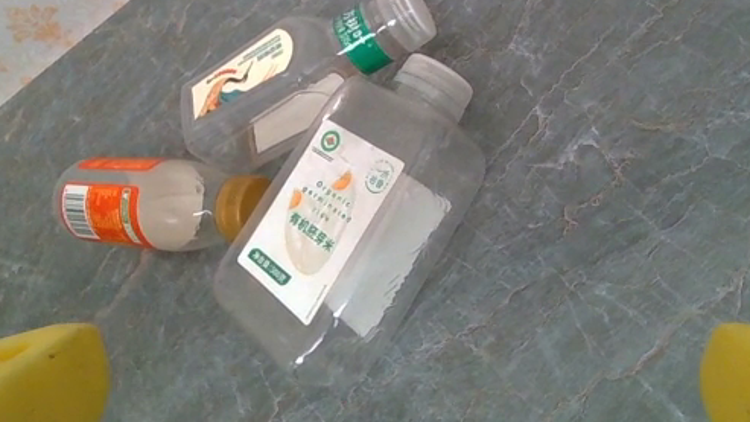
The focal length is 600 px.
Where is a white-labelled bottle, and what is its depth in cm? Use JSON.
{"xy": [171, 204], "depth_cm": 35.7}
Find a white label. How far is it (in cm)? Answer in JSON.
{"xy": [329, 200], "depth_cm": 29.2}
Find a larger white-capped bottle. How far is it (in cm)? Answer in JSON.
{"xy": [254, 102], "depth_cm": 34.2}
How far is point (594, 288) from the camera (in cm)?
26.4
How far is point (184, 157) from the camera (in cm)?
44.4
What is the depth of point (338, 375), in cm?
30.4
